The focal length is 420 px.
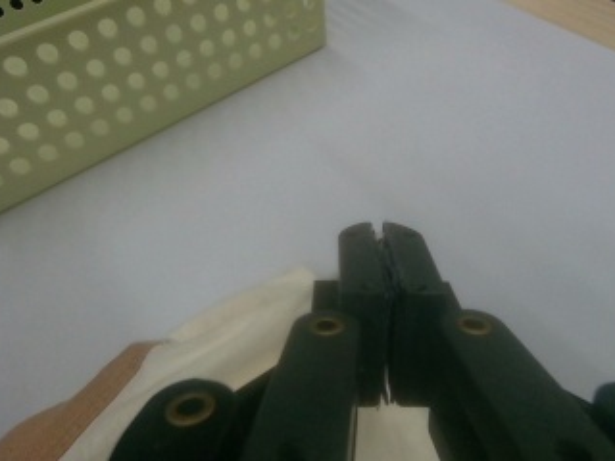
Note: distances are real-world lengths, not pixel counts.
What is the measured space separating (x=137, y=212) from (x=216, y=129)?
0.071m

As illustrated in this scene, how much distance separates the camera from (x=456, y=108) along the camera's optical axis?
24.9 centimetres

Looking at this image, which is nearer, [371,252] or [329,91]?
[371,252]

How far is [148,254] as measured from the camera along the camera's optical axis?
0.218 metres

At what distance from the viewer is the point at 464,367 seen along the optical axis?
0.195ft

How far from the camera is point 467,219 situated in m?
0.202

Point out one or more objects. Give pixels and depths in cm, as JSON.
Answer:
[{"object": "cream cloth", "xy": [231, 312], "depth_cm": 19.1}]

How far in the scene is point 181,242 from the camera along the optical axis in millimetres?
219

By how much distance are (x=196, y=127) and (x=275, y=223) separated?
0.318 feet

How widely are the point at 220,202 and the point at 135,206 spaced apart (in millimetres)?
48

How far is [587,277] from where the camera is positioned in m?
0.176

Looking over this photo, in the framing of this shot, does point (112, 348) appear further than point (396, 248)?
Yes

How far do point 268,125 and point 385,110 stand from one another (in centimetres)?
7.3

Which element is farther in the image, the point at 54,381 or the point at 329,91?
the point at 329,91

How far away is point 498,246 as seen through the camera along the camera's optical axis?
19.1cm

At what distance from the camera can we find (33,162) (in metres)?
0.238

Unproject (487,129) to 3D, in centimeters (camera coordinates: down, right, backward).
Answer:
(-5.9, 10.5, -23.6)

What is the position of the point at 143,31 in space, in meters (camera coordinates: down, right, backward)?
(-0.104, -0.085, -0.224)
